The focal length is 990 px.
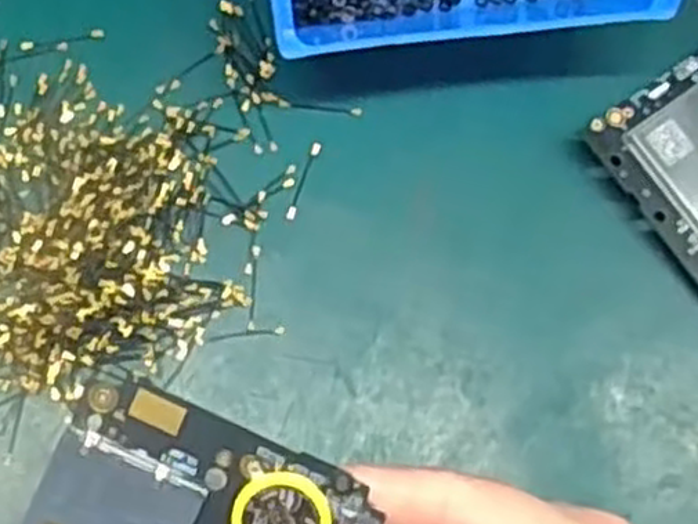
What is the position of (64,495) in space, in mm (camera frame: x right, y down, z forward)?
(-58, 48, 200)

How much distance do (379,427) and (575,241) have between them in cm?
8.6

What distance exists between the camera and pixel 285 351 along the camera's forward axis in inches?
12.04

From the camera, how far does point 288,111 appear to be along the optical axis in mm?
325

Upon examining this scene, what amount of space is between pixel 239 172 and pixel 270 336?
2.12 inches

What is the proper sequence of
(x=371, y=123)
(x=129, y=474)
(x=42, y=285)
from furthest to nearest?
(x=371, y=123), (x=42, y=285), (x=129, y=474)

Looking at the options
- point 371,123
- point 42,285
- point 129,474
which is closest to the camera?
point 129,474

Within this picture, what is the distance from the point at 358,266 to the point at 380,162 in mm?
36

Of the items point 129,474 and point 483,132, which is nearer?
point 129,474

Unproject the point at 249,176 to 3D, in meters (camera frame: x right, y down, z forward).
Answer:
(-0.032, -0.027, 0.317)

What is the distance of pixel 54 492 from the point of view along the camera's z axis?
0.200m

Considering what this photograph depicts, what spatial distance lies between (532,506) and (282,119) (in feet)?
0.523

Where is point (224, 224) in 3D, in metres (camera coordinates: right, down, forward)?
(-0.039, -0.012, 0.311)

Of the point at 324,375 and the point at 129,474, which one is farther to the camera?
the point at 324,375

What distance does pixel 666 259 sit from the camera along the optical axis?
320mm

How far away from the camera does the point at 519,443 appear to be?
0.996 feet

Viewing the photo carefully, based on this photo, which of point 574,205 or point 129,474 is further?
point 574,205

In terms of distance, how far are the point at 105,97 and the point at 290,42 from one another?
0.071 m

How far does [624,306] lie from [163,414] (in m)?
0.170

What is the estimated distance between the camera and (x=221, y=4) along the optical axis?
1.084 ft

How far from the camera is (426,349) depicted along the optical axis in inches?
12.24

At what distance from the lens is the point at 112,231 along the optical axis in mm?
302

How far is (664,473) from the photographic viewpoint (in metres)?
0.309
